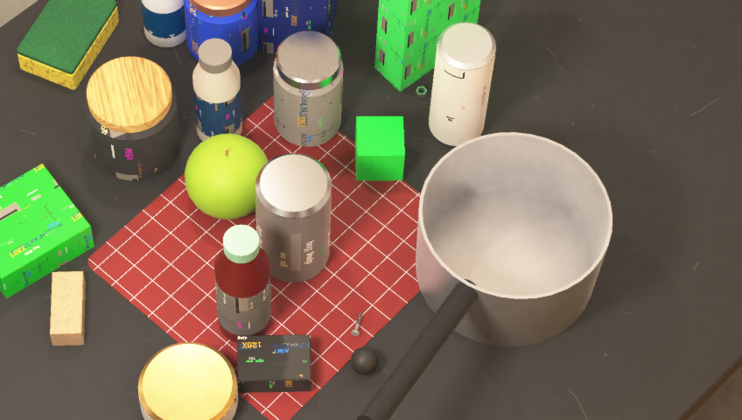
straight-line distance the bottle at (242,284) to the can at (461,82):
0.28 m.
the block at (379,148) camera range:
1.75 m.
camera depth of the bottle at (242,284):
1.60 m.
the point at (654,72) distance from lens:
1.86 m.
